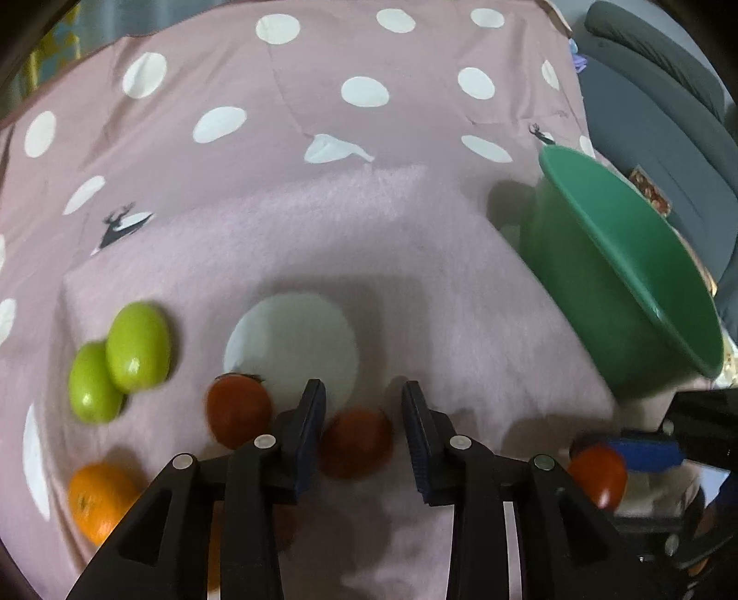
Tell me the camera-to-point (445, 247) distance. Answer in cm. 15.2cm
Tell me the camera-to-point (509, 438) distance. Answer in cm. 11.1cm
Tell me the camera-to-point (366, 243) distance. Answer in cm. 16.2cm
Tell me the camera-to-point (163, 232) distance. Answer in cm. 13.3cm
